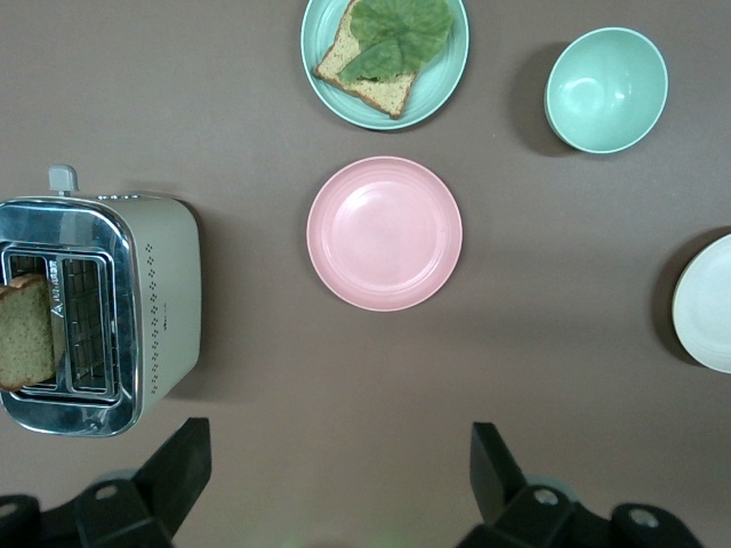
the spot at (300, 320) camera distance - 618mm
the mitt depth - not visible
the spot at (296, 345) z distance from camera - 625mm
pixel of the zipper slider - not in frame
